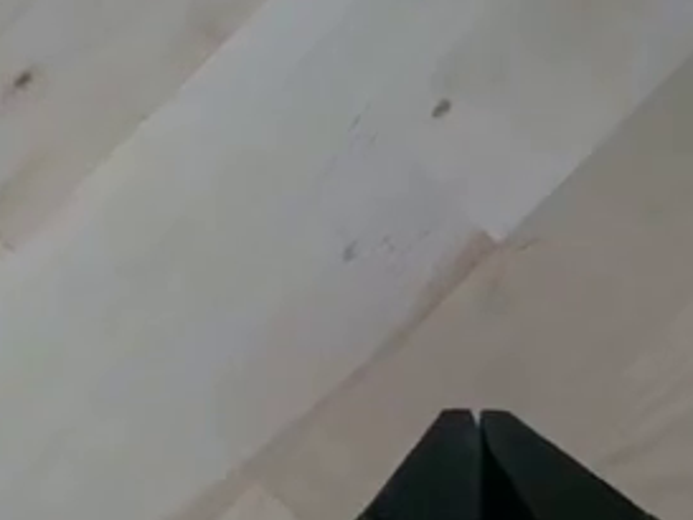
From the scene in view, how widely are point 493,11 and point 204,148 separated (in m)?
0.089

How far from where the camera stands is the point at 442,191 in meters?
0.226

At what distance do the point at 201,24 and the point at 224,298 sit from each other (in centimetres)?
7.7

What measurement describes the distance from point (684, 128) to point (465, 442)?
161mm

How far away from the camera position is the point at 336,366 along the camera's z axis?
227 mm

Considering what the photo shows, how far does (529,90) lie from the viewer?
22.5cm

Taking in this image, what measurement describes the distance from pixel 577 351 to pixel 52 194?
153 mm

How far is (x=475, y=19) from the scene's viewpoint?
227mm

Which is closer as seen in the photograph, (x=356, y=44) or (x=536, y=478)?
(x=536, y=478)

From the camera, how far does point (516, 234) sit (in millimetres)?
224

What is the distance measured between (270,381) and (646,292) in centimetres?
10.6

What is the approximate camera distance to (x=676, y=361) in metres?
0.218

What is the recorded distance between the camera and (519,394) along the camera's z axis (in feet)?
0.727

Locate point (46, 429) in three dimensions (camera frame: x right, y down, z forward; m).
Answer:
(-0.084, 0.048, 0.234)

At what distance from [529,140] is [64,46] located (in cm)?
13.3

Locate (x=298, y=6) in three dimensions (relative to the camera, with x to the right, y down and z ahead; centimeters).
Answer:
(-1.3, -7.0, 23.2)

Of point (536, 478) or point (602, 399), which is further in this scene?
point (602, 399)

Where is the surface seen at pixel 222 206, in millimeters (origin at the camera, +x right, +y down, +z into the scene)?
(-34, -15, 232)

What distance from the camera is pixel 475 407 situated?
0.730 feet

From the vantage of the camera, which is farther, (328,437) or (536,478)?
(328,437)

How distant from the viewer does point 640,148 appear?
0.222 metres
